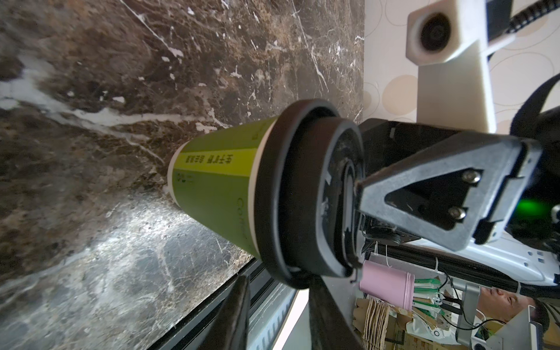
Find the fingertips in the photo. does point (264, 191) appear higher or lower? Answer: Higher
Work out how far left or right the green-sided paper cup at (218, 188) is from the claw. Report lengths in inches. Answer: Left 1.1 inches
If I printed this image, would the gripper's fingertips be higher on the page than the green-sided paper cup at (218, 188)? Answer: No
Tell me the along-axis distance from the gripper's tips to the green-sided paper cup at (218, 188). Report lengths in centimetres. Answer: 2.0 centimetres
